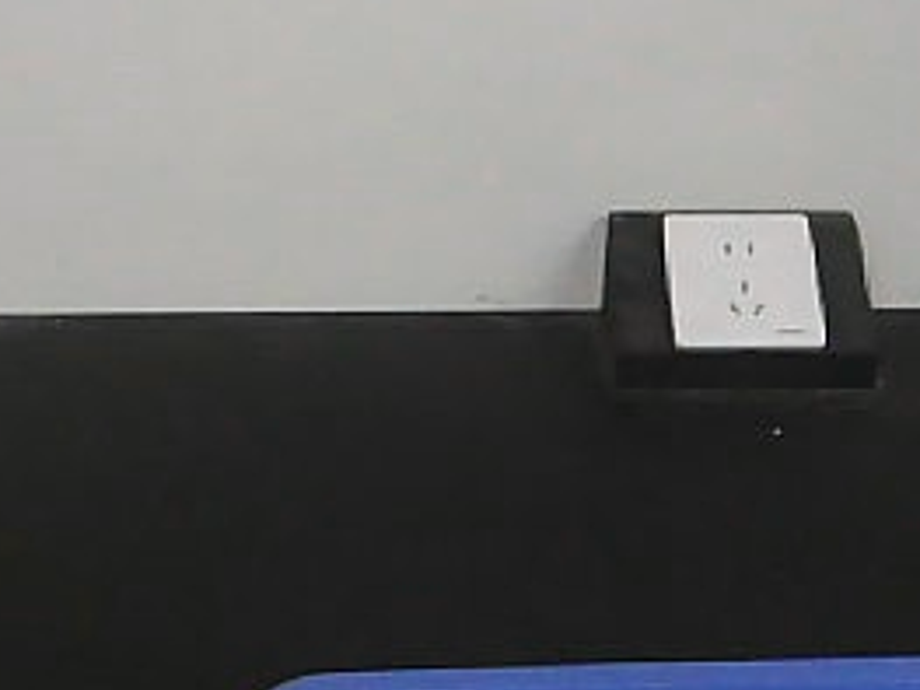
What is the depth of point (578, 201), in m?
1.02
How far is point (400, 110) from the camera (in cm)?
99.9
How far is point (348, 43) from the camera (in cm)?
98.4
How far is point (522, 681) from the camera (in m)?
0.72
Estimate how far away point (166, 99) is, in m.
0.99
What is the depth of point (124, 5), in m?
0.96
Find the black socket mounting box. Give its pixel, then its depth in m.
(697, 302), 0.969 m
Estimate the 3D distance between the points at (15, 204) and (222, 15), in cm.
17.3
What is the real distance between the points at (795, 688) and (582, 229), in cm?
36.9
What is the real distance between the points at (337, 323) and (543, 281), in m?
0.13
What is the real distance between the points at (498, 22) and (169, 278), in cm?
25.5
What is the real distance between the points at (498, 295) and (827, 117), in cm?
22.3
